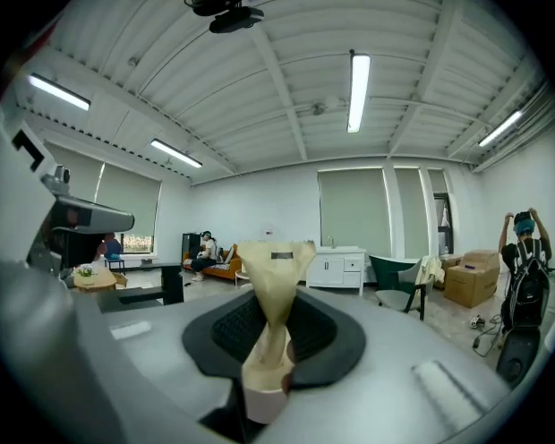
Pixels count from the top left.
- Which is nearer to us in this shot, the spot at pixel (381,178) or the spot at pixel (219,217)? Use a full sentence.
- Measured from the camera, the closer of the spot at pixel (381,178) and the spot at pixel (219,217) is the spot at pixel (381,178).
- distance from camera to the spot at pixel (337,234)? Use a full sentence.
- The camera sees the spot at pixel (337,234) at a depth of 2.77 m.
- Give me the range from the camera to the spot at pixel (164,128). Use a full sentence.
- The image puts the spot at pixel (164,128) at a depth of 1.52 m.
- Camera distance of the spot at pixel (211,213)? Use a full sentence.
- From where the picture was taken, the spot at pixel (211,213) is about 3.72 m away.
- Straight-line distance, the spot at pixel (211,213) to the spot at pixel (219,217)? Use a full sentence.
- The spot at pixel (219,217) lies at a distance from the spot at pixel (211,213) of about 0.34 m.
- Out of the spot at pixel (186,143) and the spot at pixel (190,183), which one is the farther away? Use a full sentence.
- Checking the spot at pixel (186,143) against the spot at pixel (190,183), the farther from the camera turns out to be the spot at pixel (190,183).
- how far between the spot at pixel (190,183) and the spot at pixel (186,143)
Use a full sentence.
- The real-world distance between the spot at pixel (190,183) and the spot at pixel (186,143) is approximately 2.46 m.
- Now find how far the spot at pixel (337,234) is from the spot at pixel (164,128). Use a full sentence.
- Measured in 3D, the distance from the spot at pixel (164,128) to the spot at pixel (337,234) is 3.79 m.
